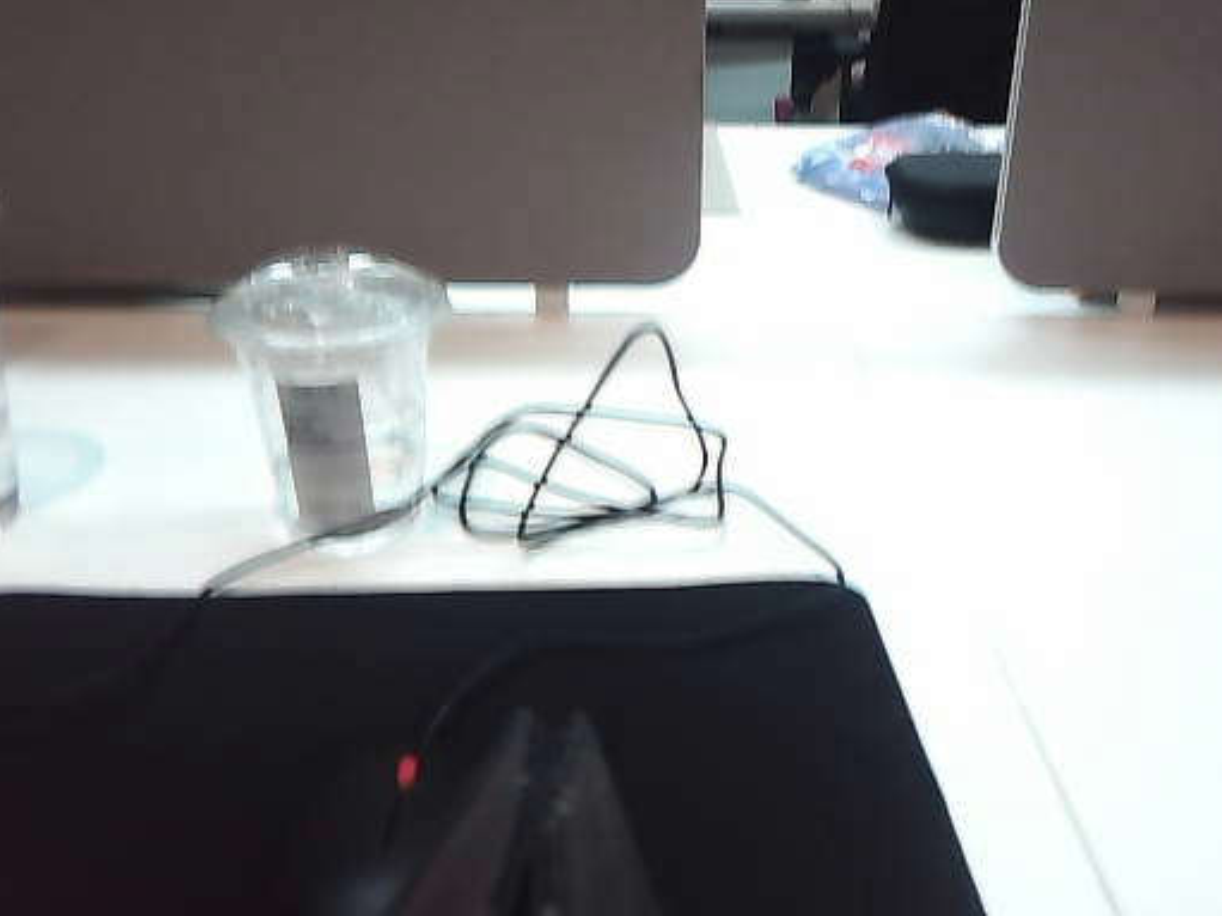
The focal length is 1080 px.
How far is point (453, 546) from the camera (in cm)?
47.0
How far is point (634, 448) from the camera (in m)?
0.563
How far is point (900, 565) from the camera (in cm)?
46.3
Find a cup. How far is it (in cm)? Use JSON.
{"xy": [326, 328], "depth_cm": 42.8}
